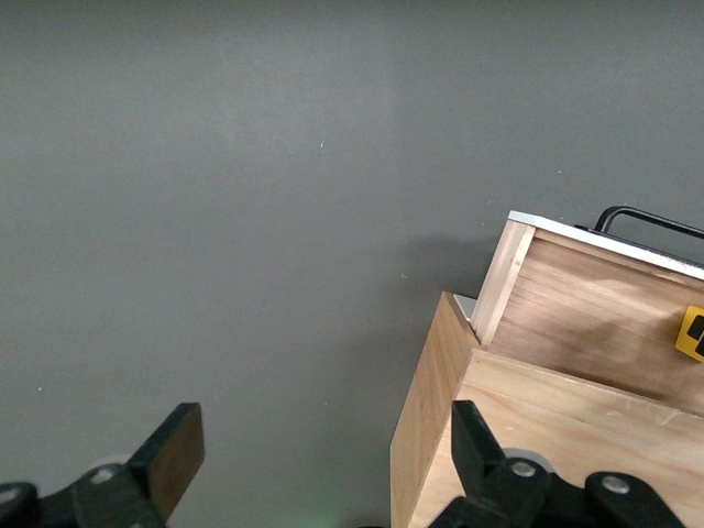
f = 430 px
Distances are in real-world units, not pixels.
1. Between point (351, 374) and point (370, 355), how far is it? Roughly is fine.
My estimate is 4 centimetres.
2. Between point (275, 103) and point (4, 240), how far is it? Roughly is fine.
My estimate is 45 centimetres.
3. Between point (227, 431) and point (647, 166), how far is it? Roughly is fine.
My estimate is 70 centimetres.
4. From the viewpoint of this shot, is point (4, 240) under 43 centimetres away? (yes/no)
No
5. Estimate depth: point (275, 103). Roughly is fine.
Looks like 55 centimetres.
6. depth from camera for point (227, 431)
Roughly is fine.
66 centimetres.
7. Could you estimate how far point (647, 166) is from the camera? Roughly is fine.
That's 53 centimetres.
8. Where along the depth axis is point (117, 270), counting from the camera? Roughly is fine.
Estimated at 61 centimetres.
